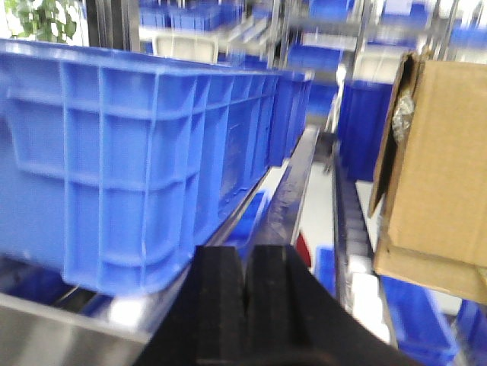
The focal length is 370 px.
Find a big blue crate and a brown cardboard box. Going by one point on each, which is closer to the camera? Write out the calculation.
Big blue crate: at (128, 160), depth ≈ 24.8 cm
Brown cardboard box: at (441, 160), depth ≈ 31.2 cm
Comparison: 24.8 < 31.2
Answer: big blue crate
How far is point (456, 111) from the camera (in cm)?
29.7
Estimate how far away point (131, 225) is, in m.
0.260
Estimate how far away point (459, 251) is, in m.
0.325
